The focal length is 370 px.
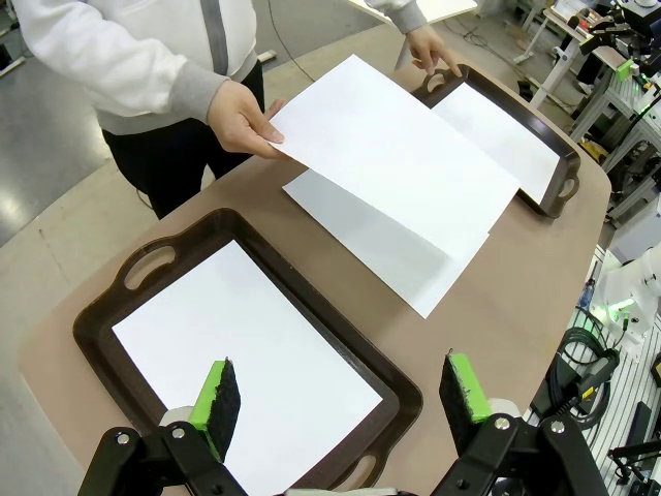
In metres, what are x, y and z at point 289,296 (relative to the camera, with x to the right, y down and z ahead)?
(-0.052, 0.057, 0.496)

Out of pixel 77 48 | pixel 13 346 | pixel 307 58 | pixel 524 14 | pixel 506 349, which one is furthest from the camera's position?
pixel 524 14

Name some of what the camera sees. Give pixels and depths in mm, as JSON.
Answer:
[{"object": "held sheet", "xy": [392, 150], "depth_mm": 454}]

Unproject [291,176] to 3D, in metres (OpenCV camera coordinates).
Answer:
(-0.060, -0.124, 0.593)

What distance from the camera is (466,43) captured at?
8.001 feet

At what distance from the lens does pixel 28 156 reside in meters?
1.49

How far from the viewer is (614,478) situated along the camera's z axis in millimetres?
569

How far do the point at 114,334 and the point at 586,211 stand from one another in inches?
36.33

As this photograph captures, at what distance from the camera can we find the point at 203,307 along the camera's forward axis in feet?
1.54

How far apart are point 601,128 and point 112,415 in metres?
2.76

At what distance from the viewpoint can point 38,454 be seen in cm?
96.5

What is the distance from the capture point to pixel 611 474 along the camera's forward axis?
57.3cm

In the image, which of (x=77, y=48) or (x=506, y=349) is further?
(x=506, y=349)

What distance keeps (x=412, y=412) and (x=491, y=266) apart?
28.4 cm

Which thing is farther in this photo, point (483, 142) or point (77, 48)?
point (483, 142)

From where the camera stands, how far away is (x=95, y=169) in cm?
153.7

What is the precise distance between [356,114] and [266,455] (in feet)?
1.44

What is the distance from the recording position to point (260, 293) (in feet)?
1.61
